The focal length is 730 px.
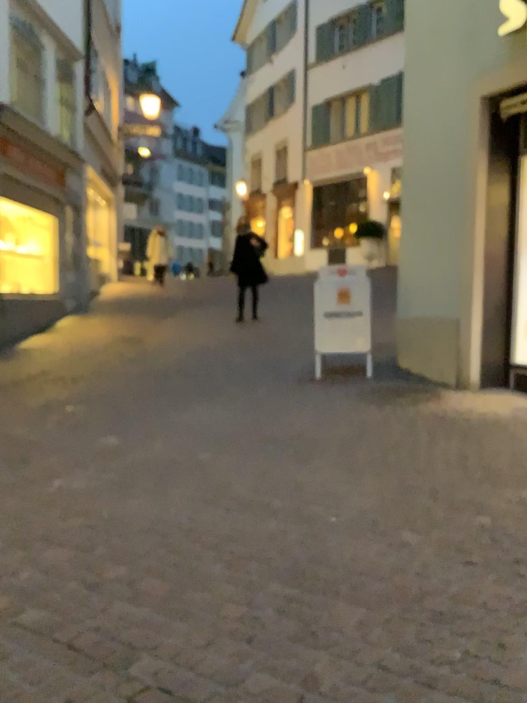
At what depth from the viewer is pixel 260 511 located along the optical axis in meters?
3.58

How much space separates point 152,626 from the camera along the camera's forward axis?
2.55 m

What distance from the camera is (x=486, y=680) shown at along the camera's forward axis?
208 centimetres

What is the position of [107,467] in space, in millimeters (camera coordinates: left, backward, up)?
(940, -4441, -701)

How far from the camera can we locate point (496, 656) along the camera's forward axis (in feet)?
7.22

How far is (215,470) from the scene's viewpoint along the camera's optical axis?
425cm

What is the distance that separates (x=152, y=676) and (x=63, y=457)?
2.62 meters

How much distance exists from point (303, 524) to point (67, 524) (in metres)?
1.16

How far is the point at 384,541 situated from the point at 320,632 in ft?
2.55

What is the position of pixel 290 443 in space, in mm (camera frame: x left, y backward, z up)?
(-171, -4649, -588)

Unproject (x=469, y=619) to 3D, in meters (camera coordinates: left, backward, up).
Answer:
(-0.69, -2.43, -0.90)

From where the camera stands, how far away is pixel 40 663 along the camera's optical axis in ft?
7.78

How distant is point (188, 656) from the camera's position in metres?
2.33

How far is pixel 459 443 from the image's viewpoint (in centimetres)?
452

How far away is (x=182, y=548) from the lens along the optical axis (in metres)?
3.20
